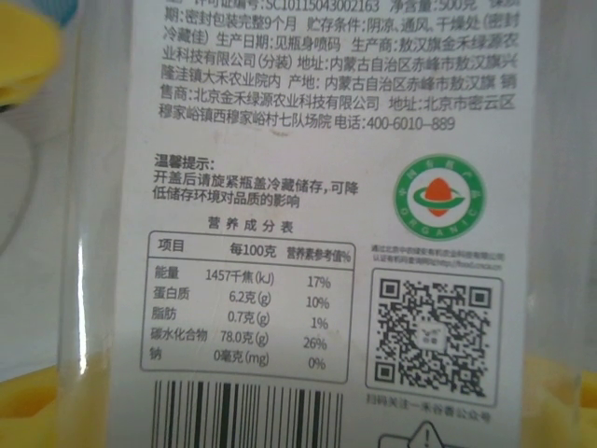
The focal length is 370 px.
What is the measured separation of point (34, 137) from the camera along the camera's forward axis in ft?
1.43

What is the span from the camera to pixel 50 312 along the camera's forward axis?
31.3cm

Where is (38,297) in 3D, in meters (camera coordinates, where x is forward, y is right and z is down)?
(0.326, -0.230, 0.065)

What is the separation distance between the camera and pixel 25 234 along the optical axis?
1.213ft

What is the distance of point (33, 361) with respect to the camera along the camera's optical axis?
300mm

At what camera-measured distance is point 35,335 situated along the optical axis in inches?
12.20

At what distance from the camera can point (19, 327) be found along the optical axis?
322 mm

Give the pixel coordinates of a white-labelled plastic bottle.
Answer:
(308, 234)

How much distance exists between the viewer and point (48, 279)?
0.33 metres

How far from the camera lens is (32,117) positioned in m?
0.46

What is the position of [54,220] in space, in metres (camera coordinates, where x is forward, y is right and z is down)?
(0.358, -0.236, -0.004)
